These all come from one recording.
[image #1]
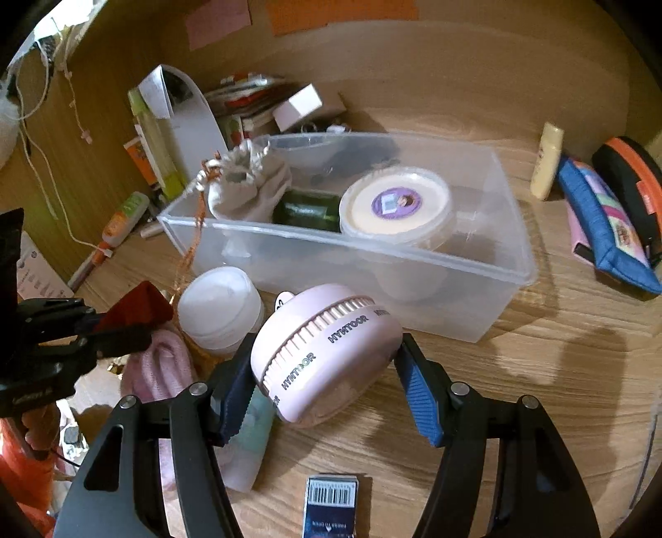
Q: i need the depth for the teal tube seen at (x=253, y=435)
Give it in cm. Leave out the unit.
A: 11.9
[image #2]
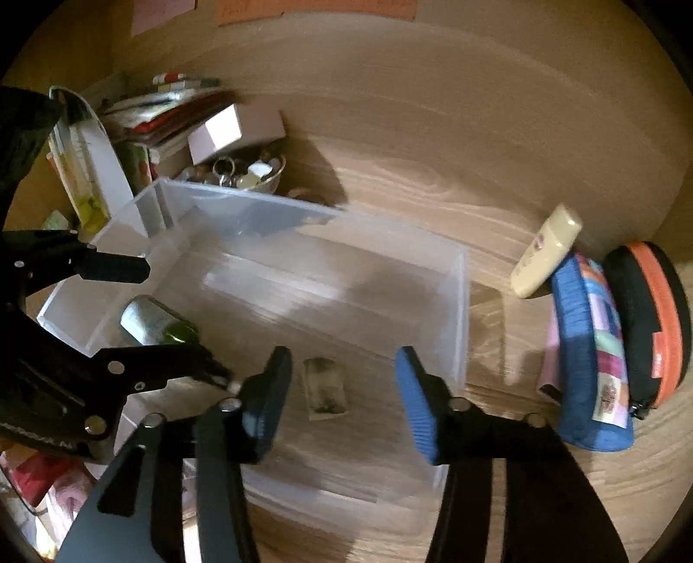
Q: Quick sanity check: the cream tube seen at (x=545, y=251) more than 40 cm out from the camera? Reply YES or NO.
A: NO
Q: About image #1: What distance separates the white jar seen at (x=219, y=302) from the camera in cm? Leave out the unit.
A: 16.8
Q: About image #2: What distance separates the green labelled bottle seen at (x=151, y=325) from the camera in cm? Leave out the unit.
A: 13.5
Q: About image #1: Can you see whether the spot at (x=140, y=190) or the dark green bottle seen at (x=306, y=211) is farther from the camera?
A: spot at (x=140, y=190)
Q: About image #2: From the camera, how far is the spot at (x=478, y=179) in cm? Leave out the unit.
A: 21.3
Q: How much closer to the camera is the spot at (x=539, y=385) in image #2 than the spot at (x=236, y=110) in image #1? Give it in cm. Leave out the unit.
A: 8.5
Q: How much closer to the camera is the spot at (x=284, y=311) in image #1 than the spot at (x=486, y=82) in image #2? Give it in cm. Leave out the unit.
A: 5.7
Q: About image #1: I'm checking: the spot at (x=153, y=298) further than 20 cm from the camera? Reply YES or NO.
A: NO
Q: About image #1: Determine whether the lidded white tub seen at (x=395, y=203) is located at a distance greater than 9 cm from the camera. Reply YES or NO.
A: YES
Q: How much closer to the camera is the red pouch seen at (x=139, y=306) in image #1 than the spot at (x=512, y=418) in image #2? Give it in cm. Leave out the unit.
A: 2.7
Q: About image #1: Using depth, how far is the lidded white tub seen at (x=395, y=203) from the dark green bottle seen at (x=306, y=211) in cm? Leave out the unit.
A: 8.9
